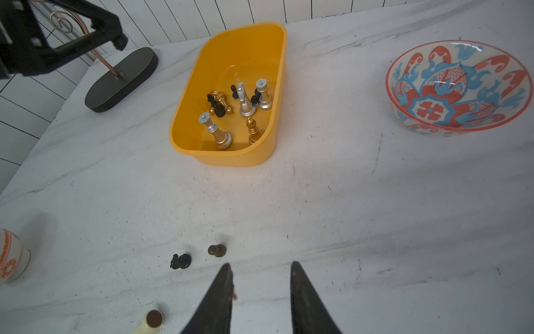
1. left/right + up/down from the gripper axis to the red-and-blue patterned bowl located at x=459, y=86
right 0.248m, then up 0.067m
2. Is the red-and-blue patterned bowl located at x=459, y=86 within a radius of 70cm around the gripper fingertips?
yes
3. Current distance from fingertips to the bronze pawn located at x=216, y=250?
roughly 0.158m
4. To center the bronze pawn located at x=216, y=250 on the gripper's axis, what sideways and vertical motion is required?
left 0.056m, then down 0.105m
